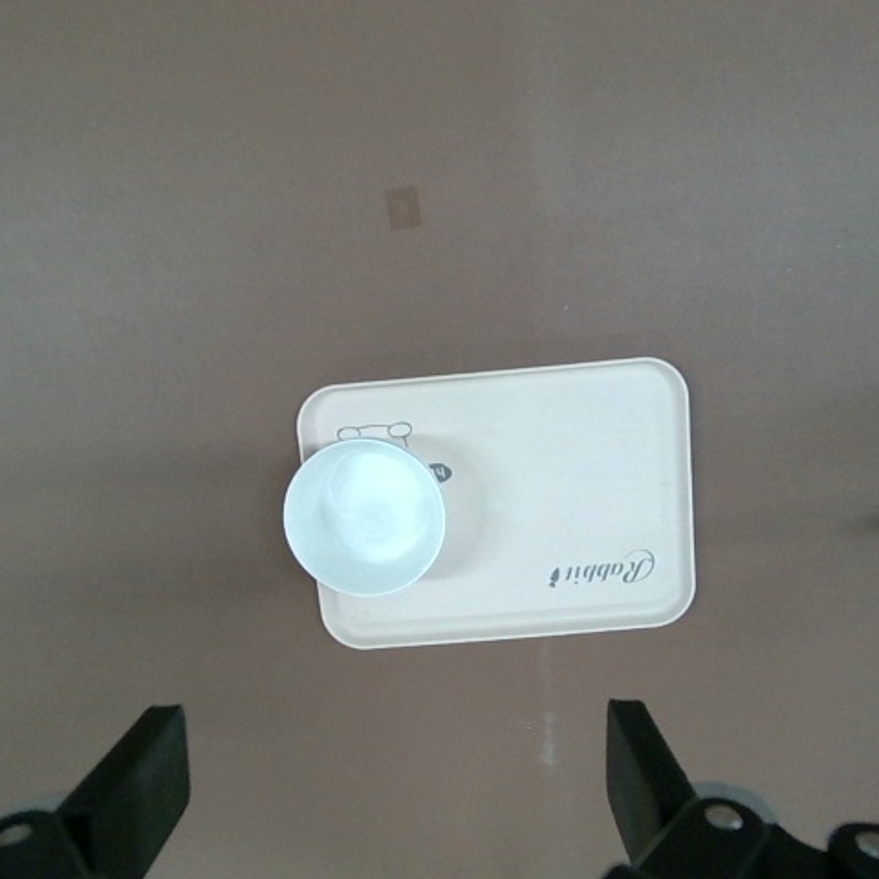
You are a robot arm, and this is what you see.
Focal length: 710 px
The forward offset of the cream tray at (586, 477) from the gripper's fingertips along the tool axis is 40.4 centimeters.
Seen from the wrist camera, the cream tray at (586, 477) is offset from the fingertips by 12.2 centimeters right.
